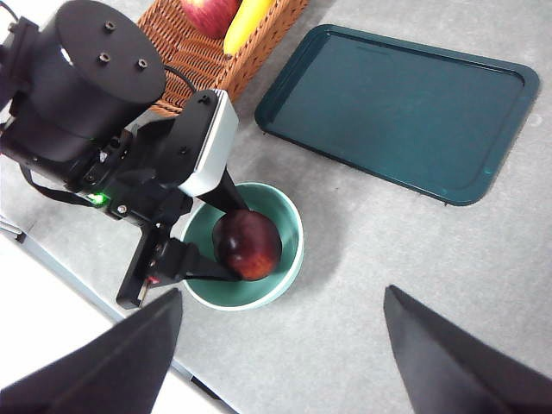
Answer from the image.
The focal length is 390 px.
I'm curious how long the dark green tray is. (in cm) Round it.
26cm

